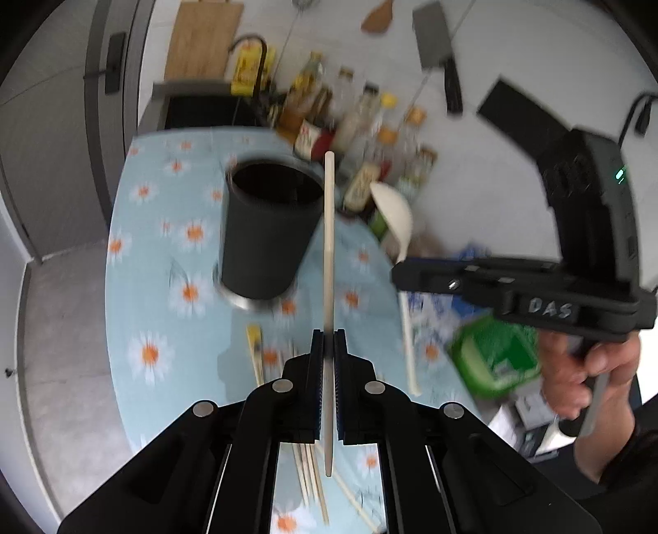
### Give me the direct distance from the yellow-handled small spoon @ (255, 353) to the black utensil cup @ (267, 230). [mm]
150

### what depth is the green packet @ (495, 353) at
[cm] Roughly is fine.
32

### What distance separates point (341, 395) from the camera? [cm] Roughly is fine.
8

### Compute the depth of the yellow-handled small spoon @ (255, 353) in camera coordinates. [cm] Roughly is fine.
28

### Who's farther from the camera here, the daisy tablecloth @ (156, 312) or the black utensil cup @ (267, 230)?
daisy tablecloth

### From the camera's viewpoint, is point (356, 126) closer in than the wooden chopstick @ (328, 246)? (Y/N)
N

